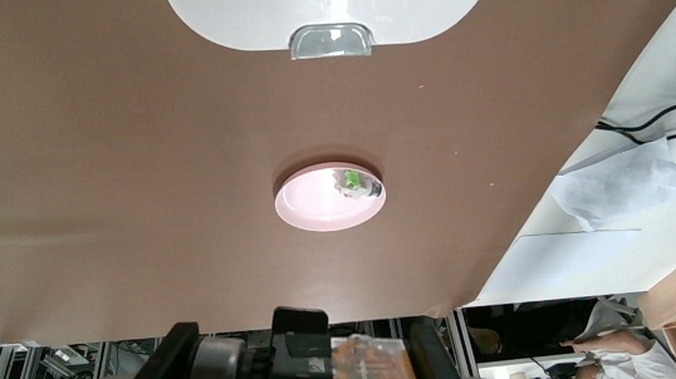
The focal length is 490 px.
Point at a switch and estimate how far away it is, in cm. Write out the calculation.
Location: (368, 369)
Edges: (331, 364), (414, 374)
Apparent size = √((414 - 331)² + (374 - 364)²) = 84 px
Physical size ≈ 2.3 cm
Depth = focal length · physical size / apparent size = 490 · 2.3 / 84 = 13.4 cm
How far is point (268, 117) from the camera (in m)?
0.660
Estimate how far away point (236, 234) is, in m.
0.897
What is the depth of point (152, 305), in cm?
111.3
